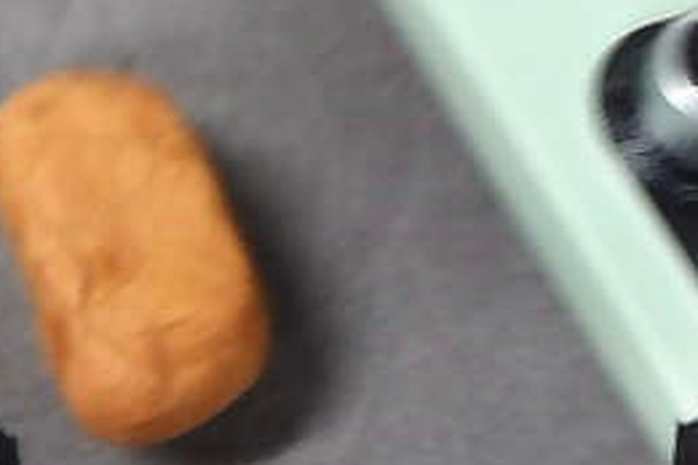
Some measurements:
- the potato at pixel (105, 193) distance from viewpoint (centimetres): 26.3
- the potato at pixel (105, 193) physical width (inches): 1.8
